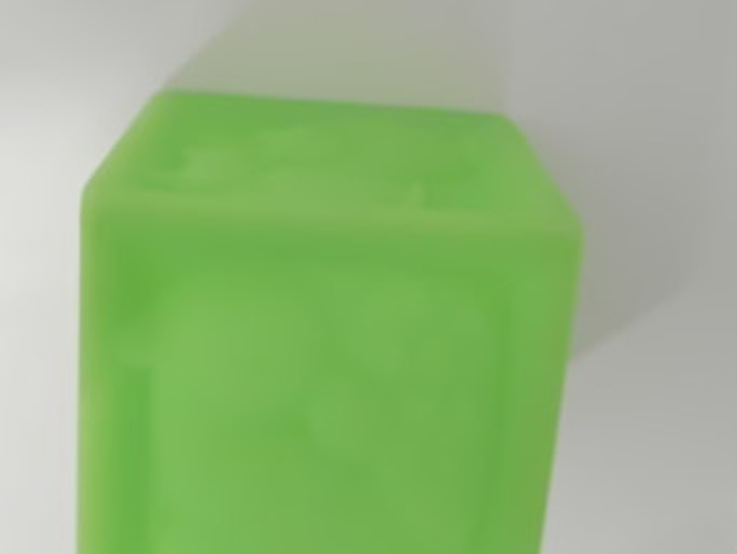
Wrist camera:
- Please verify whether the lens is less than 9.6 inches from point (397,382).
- Yes
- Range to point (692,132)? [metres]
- Somewhere near 0.165 metres.
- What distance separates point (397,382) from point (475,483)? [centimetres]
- That's roughly 1.5 centimetres.
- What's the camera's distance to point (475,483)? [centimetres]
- Close to 12.4 centimetres.
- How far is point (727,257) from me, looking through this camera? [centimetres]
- It's about 17.2 centimetres away.
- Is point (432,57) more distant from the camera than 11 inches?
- No
